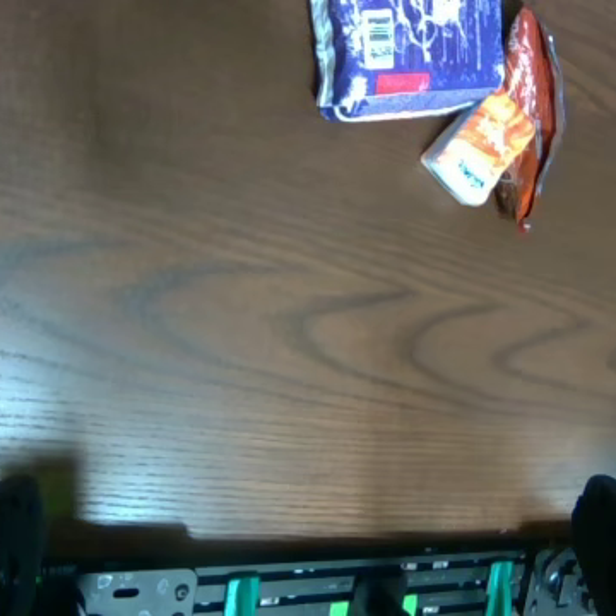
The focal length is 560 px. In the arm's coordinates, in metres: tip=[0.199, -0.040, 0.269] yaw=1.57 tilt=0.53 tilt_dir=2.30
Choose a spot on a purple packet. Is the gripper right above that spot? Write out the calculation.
Purple packet: pixel (411, 52)
Where the gripper would land: (126, 315)
Offset right in the image ≈ 0.170 m
Offset up in the image ≈ 0.165 m
Image right, in the arm's axes = (cos(yaw), sin(yaw)) = (cos(1.57), sin(1.57)) = (0.001, 1.000)
Image up, in the arm's axes = (-sin(yaw), cos(yaw)) = (-1.000, 0.001)
Move = offset right × image right + offset up × image up = 0.170 × (0.001, 1.000) + 0.165 × (-1.000, 0.001) = (-0.165, 0.170) m
Goal = tip + move = (0.199, -0.040) + (-0.165, 0.170) = (0.034, 0.130) m
Distance to move = √((-0.165)² + 0.170²) = 0.237 m
Lined up (within 0.02 m)? 0.237 ≥ 0.02, so no
